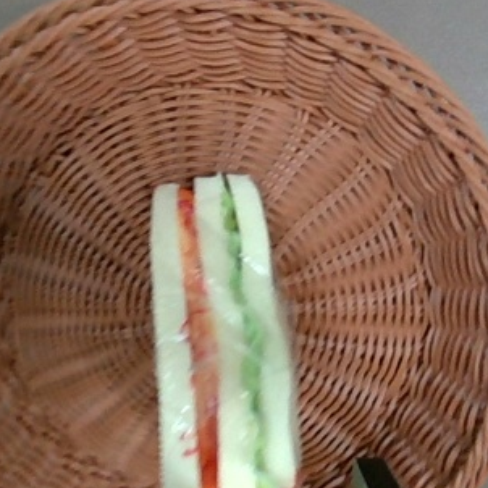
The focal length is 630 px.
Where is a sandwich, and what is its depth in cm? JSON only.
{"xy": [230, 441], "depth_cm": 21.1}
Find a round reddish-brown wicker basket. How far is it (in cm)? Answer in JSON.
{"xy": [130, 86], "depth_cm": 29.3}
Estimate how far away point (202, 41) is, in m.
0.27
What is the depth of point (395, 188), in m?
0.29
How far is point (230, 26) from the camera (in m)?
0.26
